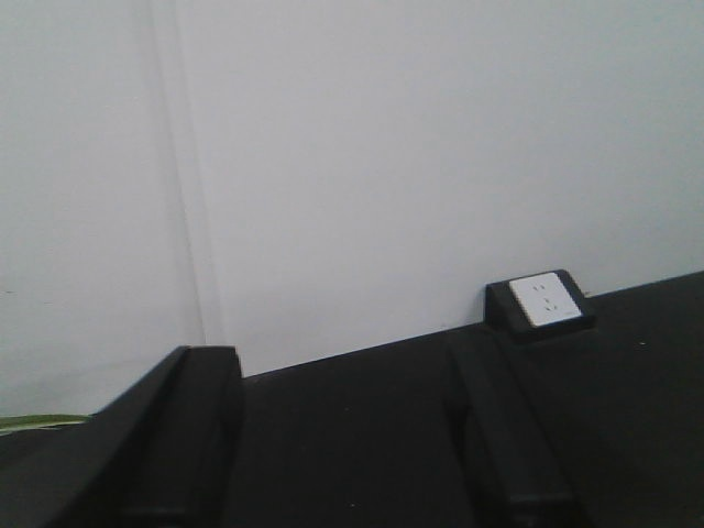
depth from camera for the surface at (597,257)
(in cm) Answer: approximately 94.3 cm
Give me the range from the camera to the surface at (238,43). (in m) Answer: approximately 0.657 m
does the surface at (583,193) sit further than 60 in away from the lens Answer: no
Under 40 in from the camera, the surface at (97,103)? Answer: yes
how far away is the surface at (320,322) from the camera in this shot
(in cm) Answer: approximately 81.2 cm
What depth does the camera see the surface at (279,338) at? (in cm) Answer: approximately 79.9 cm
